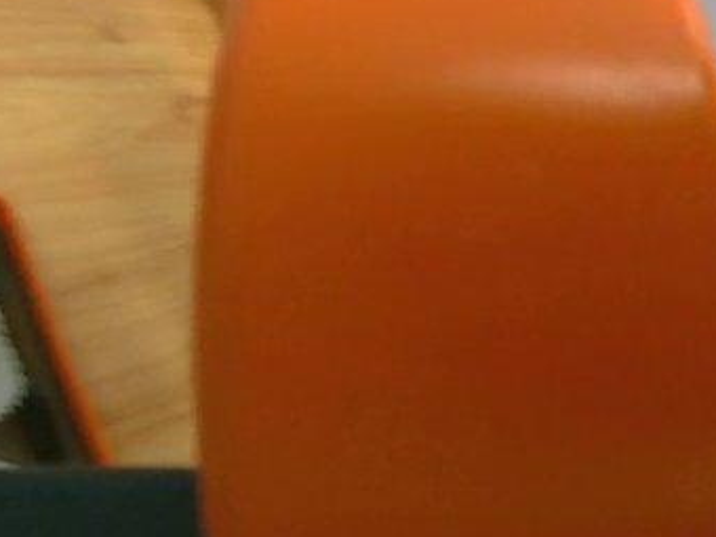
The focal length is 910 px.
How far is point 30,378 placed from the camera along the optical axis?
0.431 m

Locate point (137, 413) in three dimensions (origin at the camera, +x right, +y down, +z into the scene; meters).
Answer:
(-0.108, 0.072, 0.483)

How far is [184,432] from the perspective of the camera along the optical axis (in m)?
0.492

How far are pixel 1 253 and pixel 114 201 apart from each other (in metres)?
0.112

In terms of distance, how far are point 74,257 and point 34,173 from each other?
0.056m

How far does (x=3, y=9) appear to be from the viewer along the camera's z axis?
579mm

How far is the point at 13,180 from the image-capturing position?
52.0 centimetres

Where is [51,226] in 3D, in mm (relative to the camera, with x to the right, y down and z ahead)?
(-162, -24, 517)

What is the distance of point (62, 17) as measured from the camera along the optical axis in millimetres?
603

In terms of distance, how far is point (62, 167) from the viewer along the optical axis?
54.1cm

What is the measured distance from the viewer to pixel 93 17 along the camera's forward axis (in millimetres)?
617

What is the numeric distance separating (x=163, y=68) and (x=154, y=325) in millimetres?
201

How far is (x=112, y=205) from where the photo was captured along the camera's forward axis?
21.50 inches

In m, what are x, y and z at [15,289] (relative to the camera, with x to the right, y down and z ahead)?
(-0.152, 0.009, 0.438)

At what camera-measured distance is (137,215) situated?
55.1 centimetres
